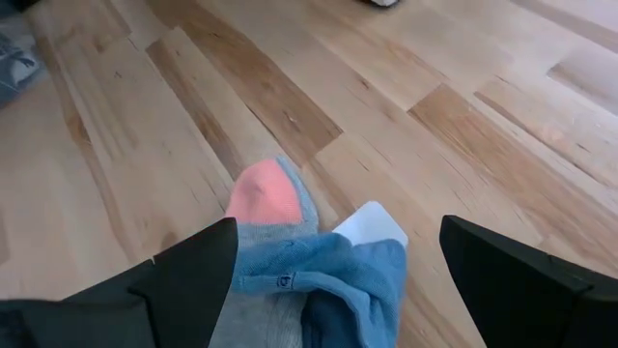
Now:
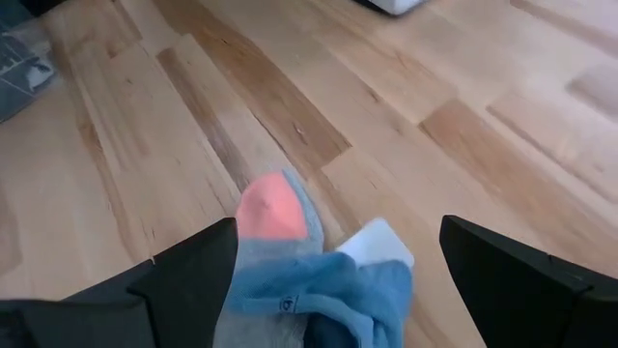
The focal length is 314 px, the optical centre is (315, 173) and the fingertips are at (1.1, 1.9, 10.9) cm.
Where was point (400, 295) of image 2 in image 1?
[395, 271]
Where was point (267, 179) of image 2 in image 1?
[261, 166]
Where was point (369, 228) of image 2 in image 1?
[363, 211]
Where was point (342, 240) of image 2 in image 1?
[337, 222]
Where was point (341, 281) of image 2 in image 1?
[337, 260]
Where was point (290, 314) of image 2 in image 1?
[288, 293]
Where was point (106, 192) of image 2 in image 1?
[97, 185]
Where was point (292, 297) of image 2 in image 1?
[289, 273]
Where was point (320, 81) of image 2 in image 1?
[311, 71]
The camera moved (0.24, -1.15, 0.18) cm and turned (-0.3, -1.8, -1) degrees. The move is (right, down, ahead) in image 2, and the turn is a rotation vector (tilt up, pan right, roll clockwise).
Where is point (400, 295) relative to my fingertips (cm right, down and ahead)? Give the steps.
In image 1: (395, 271)
Lens distortion: small
With the camera's turn undone = (395, 271) rotated by (0.3, 1.8, 1) degrees = (404, 271)
Disparity in y = 271 - 295 = -24 px
Pixels from centre = 271 - 173 = 98 px
Depth = (focal length * move down - pixels from centre * move ahead) / disparity = (314 * (-1.15) - 98 * 0.18) / (-24) = (-361.1 - 17.64) / (-24) = -378.74 / (-24) = 15.8 cm
Right of the camera = (x - centre x) * depth / focal length = (400 - 315) * 15.8 / 314 = 4.3 cm
Down from the camera = (y - centre y) * depth / focal length = (295 - 173) * 15.8 / 314 = 6.1 cm
From the fingertips = (right, down, depth) - fingertips = (4.3, 6.1, 15.8) - (1.1, 1.9, 10.9) = (3.2, 4.2, 4.9) cm
Between the fingers? no
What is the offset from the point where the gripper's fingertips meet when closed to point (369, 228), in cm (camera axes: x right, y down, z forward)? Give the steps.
In image 1: (363, 211)
Lens distortion: small
With the camera's turn undone = (363, 211) rotated by (0.3, 1.8, 1) degrees = (372, 210)
Disparity in y = 210 - 228 = -18 px
Pixels from centre = 210 - 173 = 37 px
Depth = (focal length * move down - pixels from centre * move ahead) / disparity = (314 * (-1.15) - 37 * 0.18) / (-18) = (-361.1 - 6.66) / (-18) = -367.76 / (-18) = 20.4 cm
Right of the camera = (x - centre x) * depth / focal length = (369 - 315) * 20.4 / 314 = 3.5 cm
Down from the camera = (y - centre y) * depth / focal length = (228 - 173) * 20.4 / 314 = 3.6 cm
From the fingertips = (right, down, depth) - fingertips = (3.5, 3.6, 20.4) - (1.1, 1.9, 10.9) = (2.4, 1.7, 9.5) cm
Between the fingers? no
